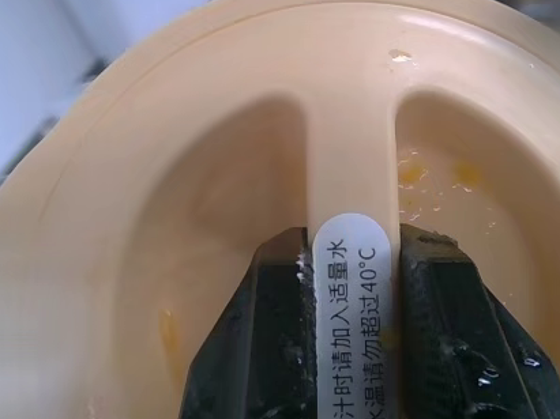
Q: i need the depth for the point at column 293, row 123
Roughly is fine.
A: 10 cm.
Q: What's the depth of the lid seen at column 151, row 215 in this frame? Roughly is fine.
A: 10 cm.
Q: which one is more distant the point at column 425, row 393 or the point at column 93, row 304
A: The point at column 93, row 304.
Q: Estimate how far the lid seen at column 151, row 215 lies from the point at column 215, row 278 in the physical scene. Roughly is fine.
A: 2 cm.
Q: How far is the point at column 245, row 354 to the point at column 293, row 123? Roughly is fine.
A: 5 cm.
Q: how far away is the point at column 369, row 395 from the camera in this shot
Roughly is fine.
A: 8 cm.
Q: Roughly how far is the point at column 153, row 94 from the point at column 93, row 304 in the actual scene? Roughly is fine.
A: 4 cm.
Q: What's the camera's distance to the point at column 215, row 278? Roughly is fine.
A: 11 cm.
